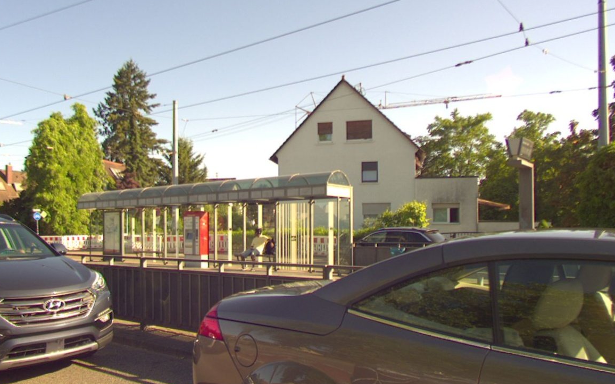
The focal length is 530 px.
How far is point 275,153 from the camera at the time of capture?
123ft

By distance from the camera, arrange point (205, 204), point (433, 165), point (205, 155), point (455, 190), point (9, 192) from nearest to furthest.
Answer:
point (205, 204) < point (455, 190) < point (433, 165) < point (205, 155) < point (9, 192)

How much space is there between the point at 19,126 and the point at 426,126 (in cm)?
4025

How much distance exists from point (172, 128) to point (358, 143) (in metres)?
12.9

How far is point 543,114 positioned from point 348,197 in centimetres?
3549

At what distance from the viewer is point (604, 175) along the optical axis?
67.6 ft

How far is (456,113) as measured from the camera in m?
56.9

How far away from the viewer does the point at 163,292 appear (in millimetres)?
6489

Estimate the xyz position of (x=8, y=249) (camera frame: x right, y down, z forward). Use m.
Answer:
(-3.92, 0.73, 6.53)

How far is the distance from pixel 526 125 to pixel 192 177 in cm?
3703

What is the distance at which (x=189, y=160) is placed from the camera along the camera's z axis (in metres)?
63.8

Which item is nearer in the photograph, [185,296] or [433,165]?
[185,296]

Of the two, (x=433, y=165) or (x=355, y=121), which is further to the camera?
(x=433, y=165)

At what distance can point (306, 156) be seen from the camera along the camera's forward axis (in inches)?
1474

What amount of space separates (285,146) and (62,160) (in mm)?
19834

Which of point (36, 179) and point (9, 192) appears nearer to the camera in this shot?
point (36, 179)

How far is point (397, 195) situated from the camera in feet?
119

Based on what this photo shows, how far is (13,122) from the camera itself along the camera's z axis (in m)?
34.7

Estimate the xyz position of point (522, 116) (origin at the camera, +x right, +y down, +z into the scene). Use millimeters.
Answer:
(17425, -5950, 46634)

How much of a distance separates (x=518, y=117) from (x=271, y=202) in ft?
115

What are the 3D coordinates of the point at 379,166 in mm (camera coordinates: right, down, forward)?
(4724, -1640, 36604)

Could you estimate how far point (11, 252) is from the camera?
644cm

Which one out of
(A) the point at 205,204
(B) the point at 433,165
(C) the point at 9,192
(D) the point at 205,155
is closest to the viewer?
(A) the point at 205,204
